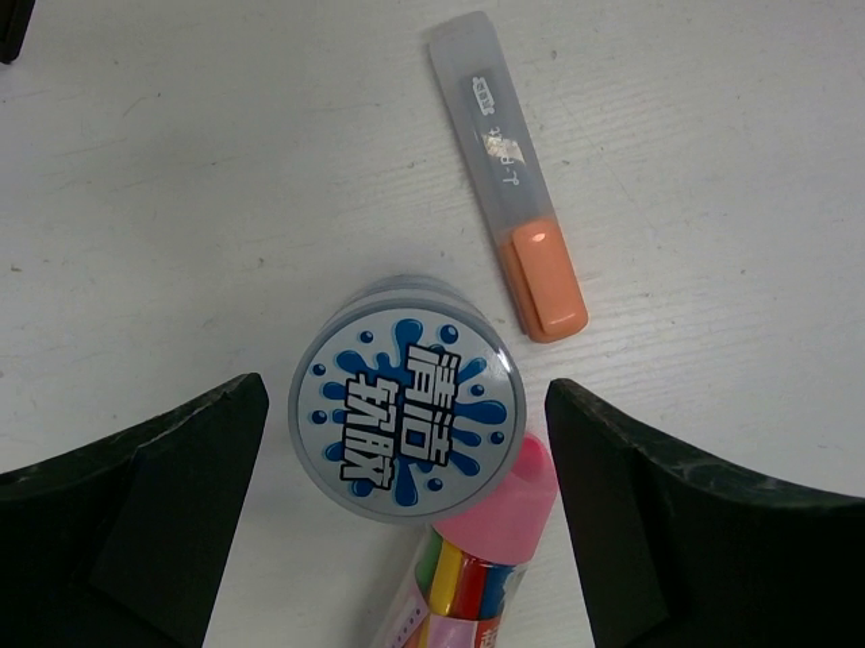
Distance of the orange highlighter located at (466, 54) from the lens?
18 centimeters.

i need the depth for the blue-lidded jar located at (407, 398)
I'd say 14 centimeters.

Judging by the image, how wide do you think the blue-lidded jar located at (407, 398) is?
That'd be about 6 centimeters.

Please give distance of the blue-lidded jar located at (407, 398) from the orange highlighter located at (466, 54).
About 12 centimeters.

